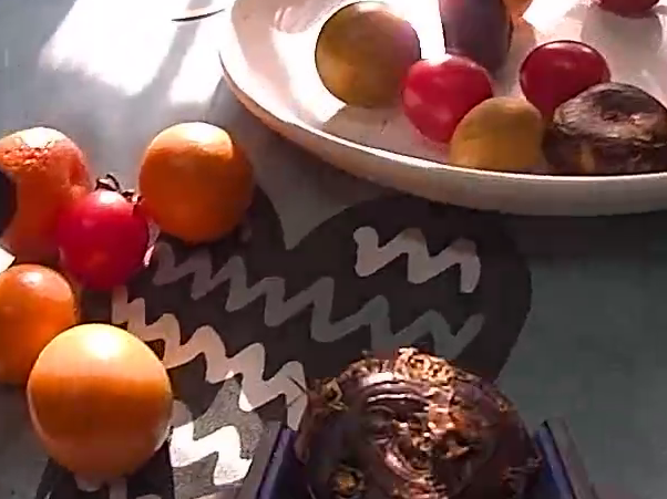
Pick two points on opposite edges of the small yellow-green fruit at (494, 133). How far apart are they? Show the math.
True size ≈ 2.6 cm
Opposite edges: (455, 132), (542, 135)
Apparent size = √((542 - 455)² + (135 - 132)²) = 87 px
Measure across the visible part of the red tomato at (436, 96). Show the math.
True size ≈ 2.8 cm
Opposite edges: (412, 122), (470, 60)
Apparent size = √((470 - 412)² + (122 - 60)²) = 85 px
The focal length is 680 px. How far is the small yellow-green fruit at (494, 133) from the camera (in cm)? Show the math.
Depth = focal length × true size / apparent size = 680 × 2.6 / 87 = 20.3 cm
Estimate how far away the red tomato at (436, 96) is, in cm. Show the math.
Depth = focal length × true size / apparent size = 680 × 2.8 / 85 = 22.4 cm
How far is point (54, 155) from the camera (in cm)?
20.6
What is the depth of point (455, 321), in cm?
18.7
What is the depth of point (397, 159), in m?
0.18
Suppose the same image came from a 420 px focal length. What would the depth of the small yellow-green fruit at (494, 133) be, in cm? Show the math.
Depth = focal length × true size / apparent size = 420 × 2.6 / 87 = 12.6 cm
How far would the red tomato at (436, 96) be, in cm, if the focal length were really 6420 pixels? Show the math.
Depth = focal length × true size / apparent size = 6420 × 2.8 / 85 = 211.5 cm
